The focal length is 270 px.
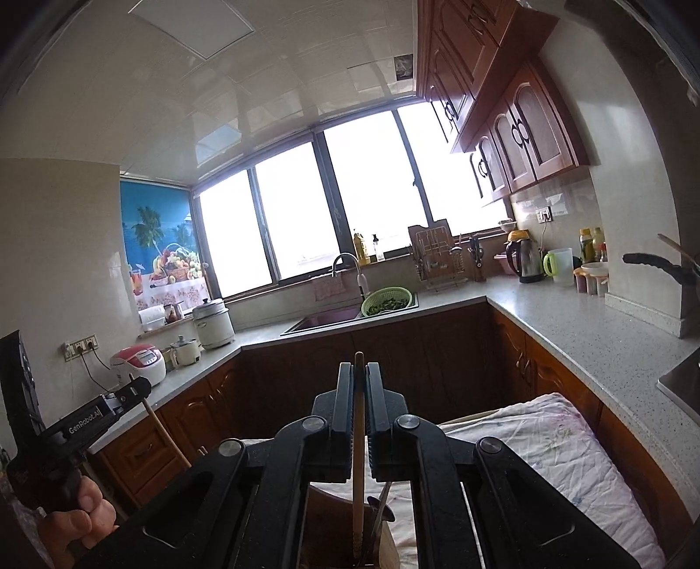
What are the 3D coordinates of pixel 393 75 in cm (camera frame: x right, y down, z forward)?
(25.5, -152.3, 133.5)

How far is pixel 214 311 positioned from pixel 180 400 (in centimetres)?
74.7

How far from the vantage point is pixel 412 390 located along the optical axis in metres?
1.391

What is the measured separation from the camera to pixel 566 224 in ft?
3.439

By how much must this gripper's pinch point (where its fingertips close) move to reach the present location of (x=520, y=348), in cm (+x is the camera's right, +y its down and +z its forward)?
(60.2, 13.8, 71.7)

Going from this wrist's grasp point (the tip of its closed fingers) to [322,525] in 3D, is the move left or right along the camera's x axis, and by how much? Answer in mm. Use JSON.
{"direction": "left", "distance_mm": 36}

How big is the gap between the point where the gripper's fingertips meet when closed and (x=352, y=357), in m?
1.307

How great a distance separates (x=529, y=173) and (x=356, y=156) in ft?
4.678

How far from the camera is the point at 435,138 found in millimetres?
1776

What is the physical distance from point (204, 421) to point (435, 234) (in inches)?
66.48

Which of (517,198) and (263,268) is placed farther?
(263,268)

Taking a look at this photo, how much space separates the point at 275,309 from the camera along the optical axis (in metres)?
2.103

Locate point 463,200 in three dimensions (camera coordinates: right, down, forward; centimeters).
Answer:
(81.1, -75.5, 182.9)

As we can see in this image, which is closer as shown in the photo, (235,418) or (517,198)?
(235,418)

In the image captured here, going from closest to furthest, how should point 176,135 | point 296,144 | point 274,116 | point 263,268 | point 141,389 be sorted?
point 141,389 < point 176,135 < point 274,116 < point 296,144 < point 263,268

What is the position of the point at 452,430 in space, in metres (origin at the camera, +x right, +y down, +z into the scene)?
(0.192, 0.259, 0.468)

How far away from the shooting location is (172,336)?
1582mm

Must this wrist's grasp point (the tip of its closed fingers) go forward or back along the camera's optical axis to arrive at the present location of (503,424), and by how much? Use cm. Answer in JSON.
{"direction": "forward", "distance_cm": 29.9}

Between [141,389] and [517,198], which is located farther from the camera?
[517,198]

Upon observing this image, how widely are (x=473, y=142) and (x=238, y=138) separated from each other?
67.94 inches

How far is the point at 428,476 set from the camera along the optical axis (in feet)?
0.180

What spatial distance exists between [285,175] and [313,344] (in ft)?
4.896

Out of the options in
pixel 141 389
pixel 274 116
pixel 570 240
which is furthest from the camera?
pixel 274 116

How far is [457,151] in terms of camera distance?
62.06 inches

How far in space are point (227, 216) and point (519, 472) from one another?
262.8 centimetres

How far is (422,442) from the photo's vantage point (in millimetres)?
68

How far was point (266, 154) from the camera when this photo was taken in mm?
2009
